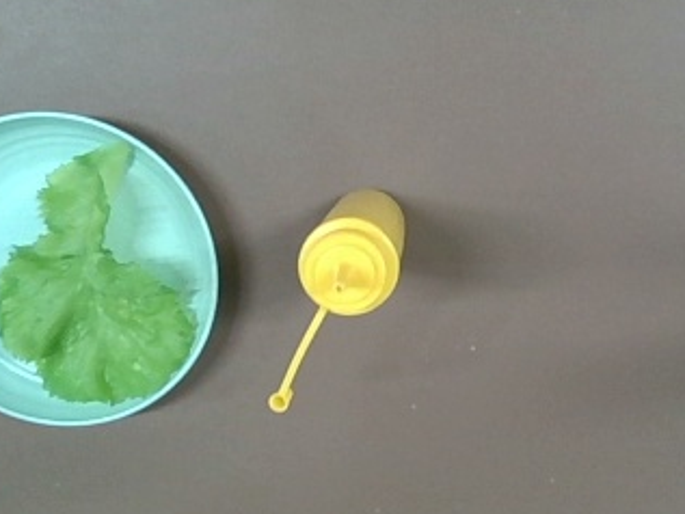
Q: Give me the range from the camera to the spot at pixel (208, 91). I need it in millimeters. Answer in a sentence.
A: Measured from the camera, the spot at pixel (208, 91) is 534mm away.
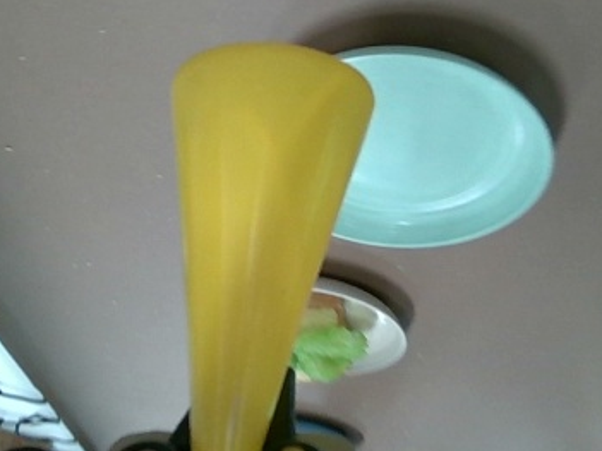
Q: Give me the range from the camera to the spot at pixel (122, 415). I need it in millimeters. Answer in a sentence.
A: Measured from the camera, the spot at pixel (122, 415) is 1118mm away.
